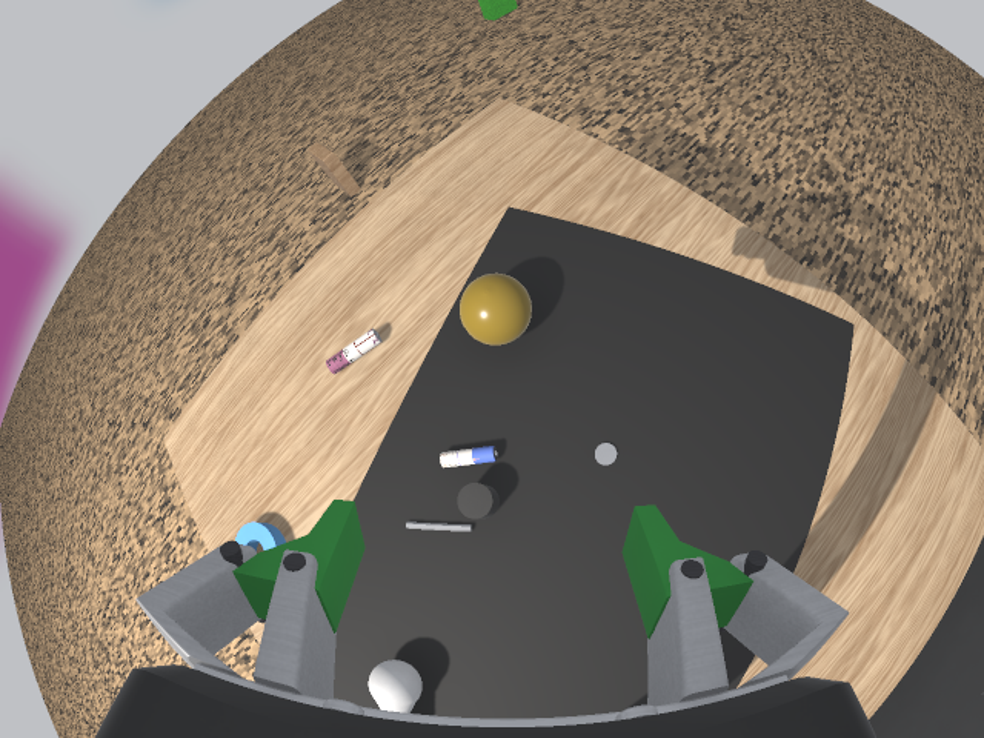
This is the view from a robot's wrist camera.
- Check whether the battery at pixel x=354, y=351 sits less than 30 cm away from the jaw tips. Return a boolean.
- false
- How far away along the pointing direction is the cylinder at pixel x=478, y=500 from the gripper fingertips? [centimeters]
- 21 cm
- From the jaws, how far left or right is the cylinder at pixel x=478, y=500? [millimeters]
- 15 mm left
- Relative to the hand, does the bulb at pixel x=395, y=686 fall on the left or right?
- left
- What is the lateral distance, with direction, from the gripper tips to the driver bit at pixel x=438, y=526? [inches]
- 2 in left
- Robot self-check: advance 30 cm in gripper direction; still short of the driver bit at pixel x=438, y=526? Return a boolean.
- false
